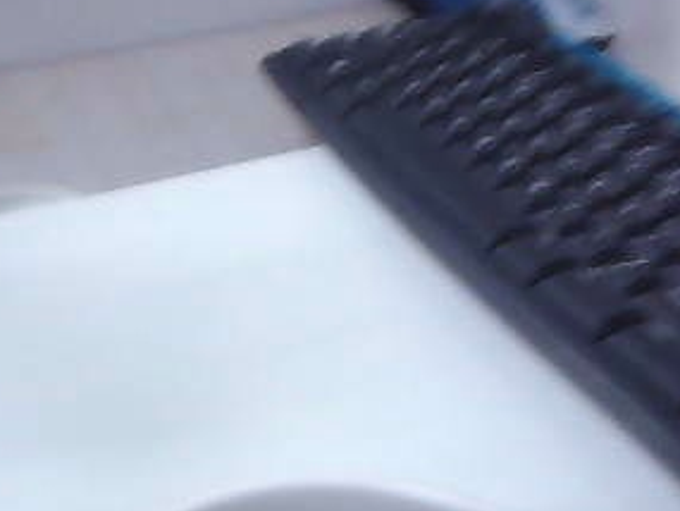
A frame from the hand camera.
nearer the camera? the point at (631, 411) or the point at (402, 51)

the point at (631, 411)

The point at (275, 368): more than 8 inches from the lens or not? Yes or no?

yes

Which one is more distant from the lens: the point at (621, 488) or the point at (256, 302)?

the point at (256, 302)

